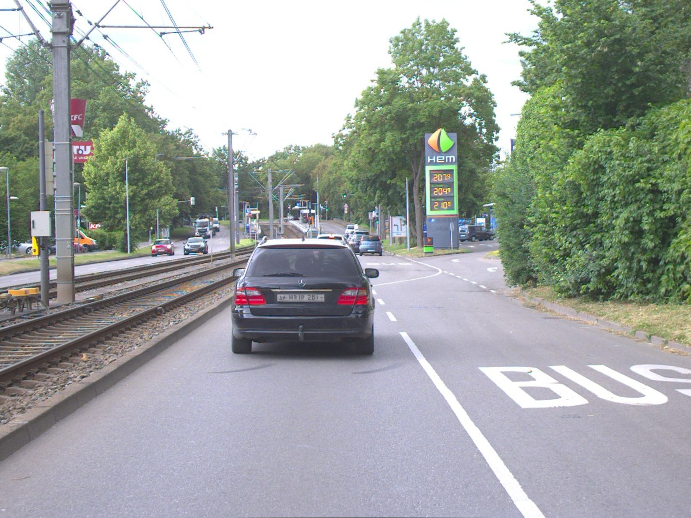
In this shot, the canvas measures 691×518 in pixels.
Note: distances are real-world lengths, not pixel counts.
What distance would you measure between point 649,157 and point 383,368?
1024cm

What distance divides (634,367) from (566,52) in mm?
13631

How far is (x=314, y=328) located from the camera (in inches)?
679

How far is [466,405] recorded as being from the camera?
1344 cm

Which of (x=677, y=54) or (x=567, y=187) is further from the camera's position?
(x=567, y=187)

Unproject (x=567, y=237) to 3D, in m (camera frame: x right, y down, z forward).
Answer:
(4.41, -0.43, 29.38)

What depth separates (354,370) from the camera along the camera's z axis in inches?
662

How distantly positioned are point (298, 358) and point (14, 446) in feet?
28.5

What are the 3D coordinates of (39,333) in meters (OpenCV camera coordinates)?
(-4.57, 1.10, 22.13)

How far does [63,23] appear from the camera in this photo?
104ft

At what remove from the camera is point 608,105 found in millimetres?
27828

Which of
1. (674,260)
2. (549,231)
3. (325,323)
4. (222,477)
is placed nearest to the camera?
(222,477)

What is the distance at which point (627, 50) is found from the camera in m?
27.0

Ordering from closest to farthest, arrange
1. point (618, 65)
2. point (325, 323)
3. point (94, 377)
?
point (94, 377) < point (325, 323) < point (618, 65)

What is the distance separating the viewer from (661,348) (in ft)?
64.6

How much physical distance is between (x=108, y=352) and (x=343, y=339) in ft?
10.2

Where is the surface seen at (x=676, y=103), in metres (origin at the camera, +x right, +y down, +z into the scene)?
(6.20, -2.89, 27.73)

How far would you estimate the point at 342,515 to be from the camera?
807 cm

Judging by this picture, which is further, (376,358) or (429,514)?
(376,358)

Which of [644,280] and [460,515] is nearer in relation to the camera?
[460,515]

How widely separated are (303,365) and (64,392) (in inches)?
178

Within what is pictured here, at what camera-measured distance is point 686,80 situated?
3094 centimetres

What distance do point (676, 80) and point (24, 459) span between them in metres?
23.0
